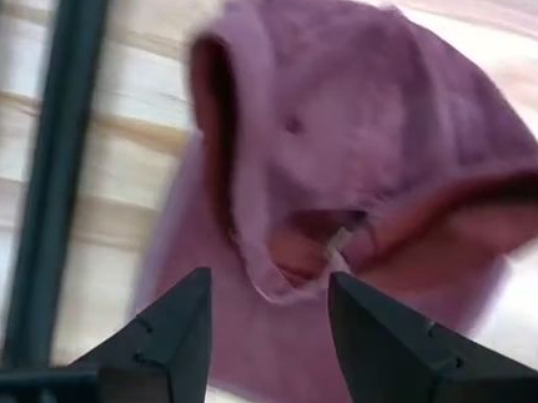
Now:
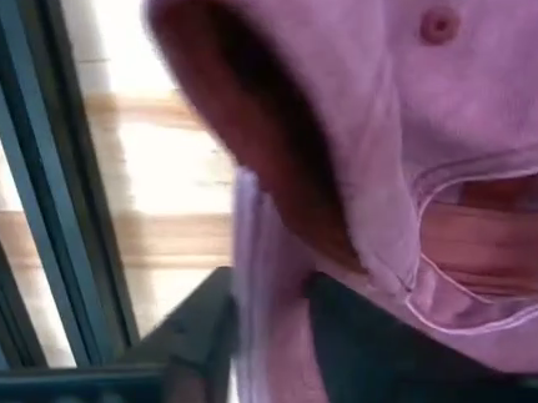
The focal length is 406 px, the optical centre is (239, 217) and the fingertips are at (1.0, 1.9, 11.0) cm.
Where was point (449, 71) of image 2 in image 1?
[296, 147]
